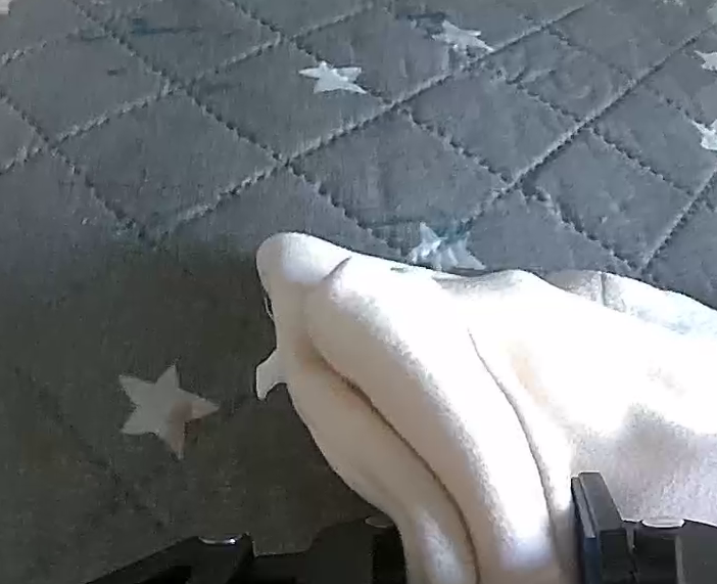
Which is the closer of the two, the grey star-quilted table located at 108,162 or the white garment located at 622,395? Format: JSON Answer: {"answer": "white garment"}
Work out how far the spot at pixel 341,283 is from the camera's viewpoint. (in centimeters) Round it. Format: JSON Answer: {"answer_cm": 13}
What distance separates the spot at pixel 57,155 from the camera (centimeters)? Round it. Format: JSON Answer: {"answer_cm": 22}
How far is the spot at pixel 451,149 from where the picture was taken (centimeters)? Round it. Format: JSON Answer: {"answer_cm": 26}
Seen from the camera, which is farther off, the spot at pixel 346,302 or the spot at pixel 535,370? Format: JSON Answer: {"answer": "spot at pixel 535,370"}
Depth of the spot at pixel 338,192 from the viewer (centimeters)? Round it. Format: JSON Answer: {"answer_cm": 23}
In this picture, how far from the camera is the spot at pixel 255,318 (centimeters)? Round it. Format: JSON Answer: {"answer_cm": 20}
